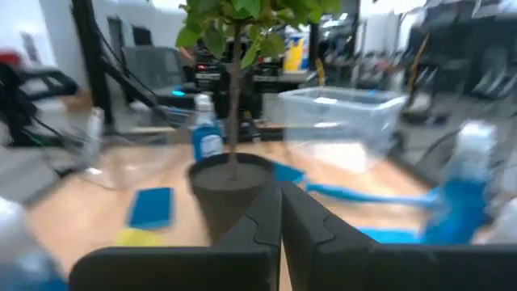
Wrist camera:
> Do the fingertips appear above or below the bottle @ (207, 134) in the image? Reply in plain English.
The fingertips appear below the bottle @ (207, 134) in the image.
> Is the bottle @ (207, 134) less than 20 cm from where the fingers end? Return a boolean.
false
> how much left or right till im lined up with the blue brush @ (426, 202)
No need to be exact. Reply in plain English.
To line the gripper up with the blue brush @ (426, 202), it needs to move 26 cm right.
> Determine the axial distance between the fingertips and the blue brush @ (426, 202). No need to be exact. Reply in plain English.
The gripper's remaining advance to be level with the blue brush @ (426, 202) is 26 cm.
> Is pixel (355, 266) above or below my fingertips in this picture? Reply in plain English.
In the picture, pixel (355, 266) is below the fingertips.
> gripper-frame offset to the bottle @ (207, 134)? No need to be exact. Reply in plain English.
The TCP reaches the bottle @ (207, 134) after a tool-frame translation of 11 cm left, 10 cm down and 40 cm forward.
